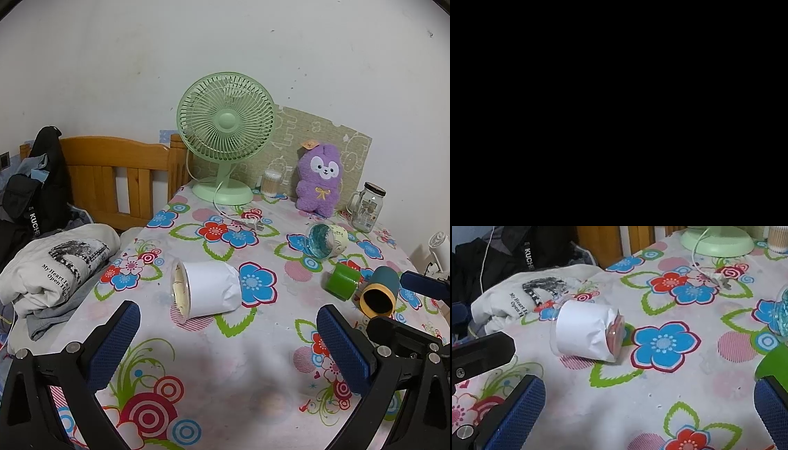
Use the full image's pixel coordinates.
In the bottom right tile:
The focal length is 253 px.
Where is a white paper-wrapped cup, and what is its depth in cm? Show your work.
Pixel: (587, 335)
Edge pixels: (584, 358), (592, 302)
Size in the image = √((592 - 584)² + (358 - 302)²) = 57 px
Physical size ≈ 6.5 cm
Distance from the camera = focal length · physical size / size in the image = 253 · 6.5 / 57 = 28.9 cm
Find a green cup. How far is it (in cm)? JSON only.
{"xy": [784, 372], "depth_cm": 21.1}
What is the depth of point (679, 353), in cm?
30.5
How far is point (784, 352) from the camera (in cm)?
22.6
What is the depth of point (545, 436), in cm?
21.8
